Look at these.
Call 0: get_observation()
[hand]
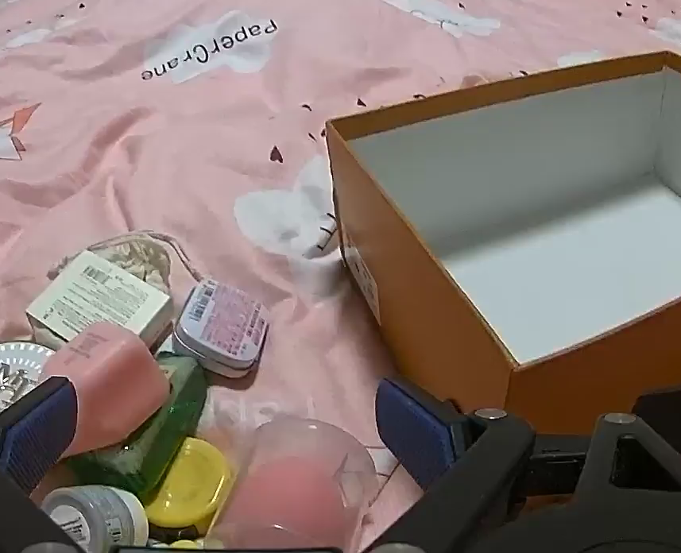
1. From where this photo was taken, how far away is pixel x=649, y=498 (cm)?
7 cm.
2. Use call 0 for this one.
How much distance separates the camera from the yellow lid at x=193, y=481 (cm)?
27 cm.
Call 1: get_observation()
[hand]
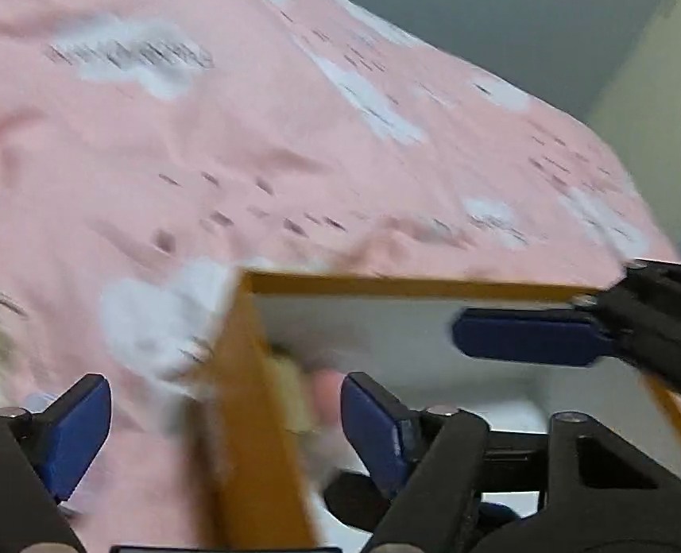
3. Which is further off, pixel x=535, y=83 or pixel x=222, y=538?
Pixel x=535, y=83.
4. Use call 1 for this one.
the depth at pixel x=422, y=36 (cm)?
226 cm.
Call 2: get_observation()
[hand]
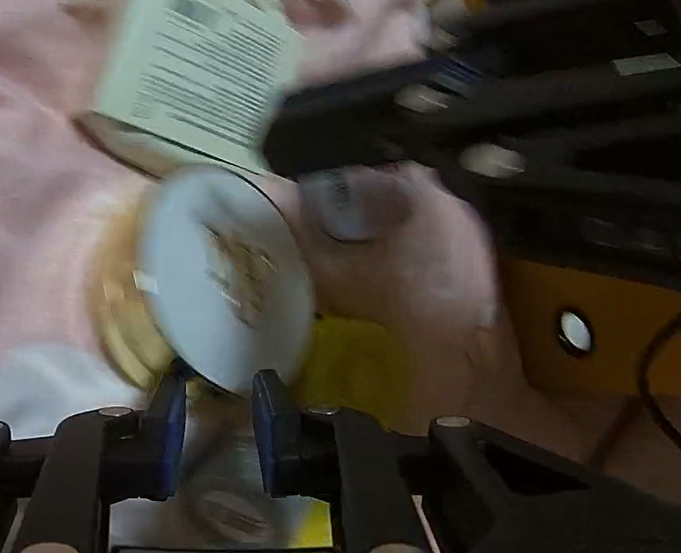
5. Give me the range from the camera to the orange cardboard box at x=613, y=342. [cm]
26 cm.
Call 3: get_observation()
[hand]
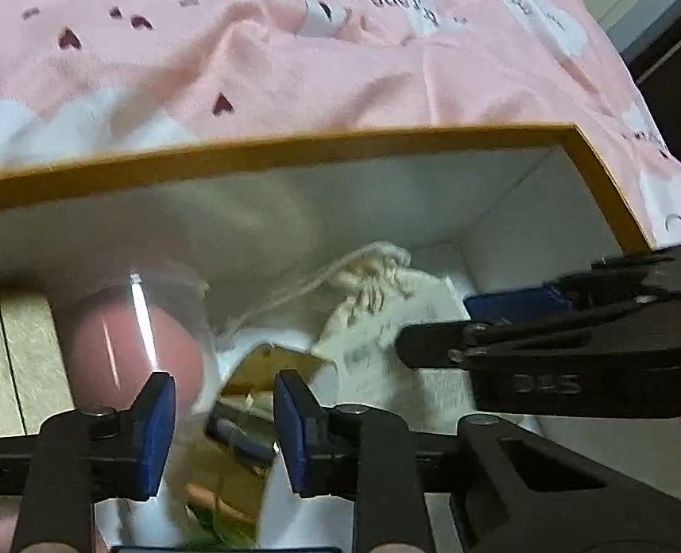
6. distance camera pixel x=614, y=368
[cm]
14 cm.
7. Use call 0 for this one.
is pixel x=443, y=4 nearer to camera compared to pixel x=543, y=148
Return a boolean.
False
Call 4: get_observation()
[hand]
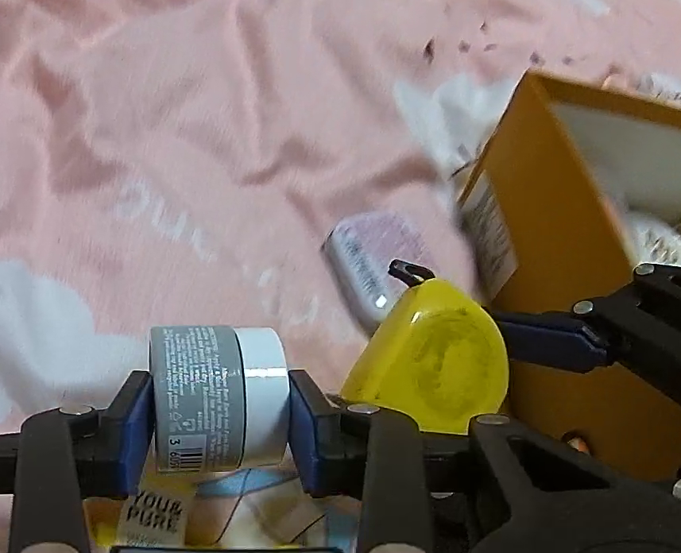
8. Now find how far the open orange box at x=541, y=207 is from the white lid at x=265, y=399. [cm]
20 cm.
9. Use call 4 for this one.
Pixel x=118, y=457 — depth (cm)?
10 cm.
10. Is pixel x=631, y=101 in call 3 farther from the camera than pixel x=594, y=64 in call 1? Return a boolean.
False
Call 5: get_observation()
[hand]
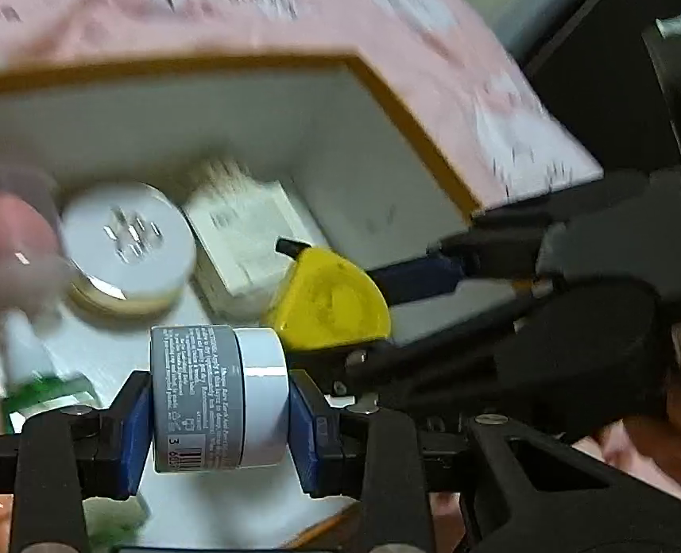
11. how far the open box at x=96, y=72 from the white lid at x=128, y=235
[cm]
9 cm.
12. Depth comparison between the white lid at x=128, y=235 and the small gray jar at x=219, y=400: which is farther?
The white lid.
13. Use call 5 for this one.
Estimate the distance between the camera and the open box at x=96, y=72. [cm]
24 cm.
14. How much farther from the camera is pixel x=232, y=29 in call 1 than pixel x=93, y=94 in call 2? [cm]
47 cm.
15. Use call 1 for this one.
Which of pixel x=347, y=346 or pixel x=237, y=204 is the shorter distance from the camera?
Pixel x=347, y=346.
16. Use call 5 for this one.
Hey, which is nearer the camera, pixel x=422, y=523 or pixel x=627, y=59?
Pixel x=422, y=523.
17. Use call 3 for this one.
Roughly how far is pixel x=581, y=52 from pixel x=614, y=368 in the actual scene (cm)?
85 cm.
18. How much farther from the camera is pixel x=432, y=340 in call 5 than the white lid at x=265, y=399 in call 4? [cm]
3 cm.
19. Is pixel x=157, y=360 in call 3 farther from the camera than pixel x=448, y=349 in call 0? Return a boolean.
False
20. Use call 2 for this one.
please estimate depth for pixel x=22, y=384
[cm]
15 cm.
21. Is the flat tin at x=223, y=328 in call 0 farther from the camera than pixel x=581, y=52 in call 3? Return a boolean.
False
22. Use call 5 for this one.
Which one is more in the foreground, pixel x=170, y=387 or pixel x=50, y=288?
Pixel x=170, y=387.
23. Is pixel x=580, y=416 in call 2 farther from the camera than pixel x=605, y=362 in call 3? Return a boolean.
True
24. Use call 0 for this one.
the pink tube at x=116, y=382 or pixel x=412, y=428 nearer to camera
Pixel x=412, y=428.
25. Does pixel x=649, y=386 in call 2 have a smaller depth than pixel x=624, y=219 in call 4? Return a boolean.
True
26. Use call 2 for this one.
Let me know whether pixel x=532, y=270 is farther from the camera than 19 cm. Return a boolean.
True
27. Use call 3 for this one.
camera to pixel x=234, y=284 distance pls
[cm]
26 cm.
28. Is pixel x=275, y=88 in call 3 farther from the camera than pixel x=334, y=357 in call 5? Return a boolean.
True
